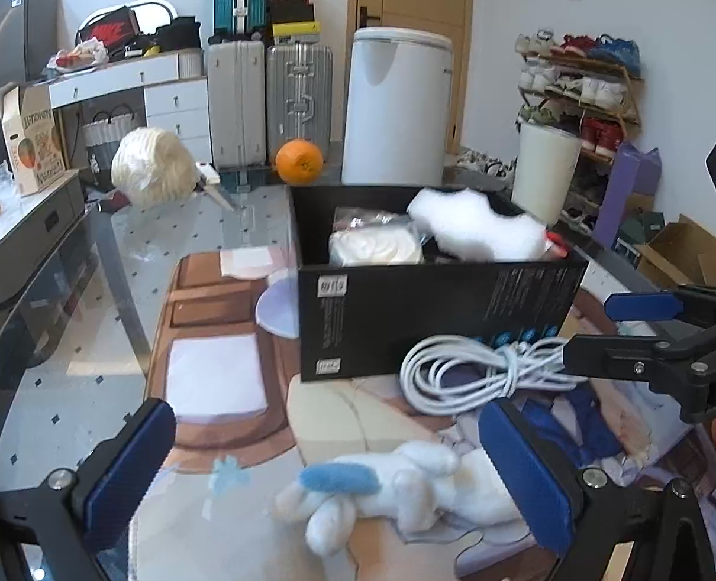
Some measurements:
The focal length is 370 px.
[request] Distance between the printed mat near (224, 546) and the spot at (590, 147) please
[millimeters] Roughly is fine.
[reply] 1780
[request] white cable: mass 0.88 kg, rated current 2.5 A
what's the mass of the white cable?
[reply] The white cable's mass is 0.88 kg.
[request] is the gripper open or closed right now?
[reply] open
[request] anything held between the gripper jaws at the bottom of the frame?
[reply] nothing held
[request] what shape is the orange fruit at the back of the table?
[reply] round, roughly a sphere
